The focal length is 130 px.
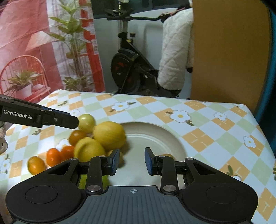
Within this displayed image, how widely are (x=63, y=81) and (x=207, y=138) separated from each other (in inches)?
41.08

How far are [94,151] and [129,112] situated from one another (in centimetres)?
19.1

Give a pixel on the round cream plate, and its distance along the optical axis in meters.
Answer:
(155,137), 0.251 meters

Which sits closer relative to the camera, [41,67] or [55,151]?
[55,151]

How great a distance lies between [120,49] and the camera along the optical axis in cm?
112.6

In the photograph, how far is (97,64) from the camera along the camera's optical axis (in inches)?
41.12

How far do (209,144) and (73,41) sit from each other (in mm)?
1088

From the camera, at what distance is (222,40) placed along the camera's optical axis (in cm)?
30.0

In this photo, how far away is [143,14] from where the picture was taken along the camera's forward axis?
981 millimetres

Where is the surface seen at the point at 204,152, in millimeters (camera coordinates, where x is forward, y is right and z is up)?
(217, 141, -63)

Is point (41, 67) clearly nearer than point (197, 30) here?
No

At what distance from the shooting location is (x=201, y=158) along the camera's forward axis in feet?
0.684

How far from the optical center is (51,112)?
0.138 metres

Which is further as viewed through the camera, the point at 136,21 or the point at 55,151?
the point at 136,21

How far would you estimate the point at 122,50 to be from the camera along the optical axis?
3.605ft

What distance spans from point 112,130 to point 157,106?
19.2cm

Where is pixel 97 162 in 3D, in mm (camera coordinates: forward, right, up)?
(89, -26, -30)

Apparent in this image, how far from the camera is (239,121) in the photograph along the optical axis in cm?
26.8
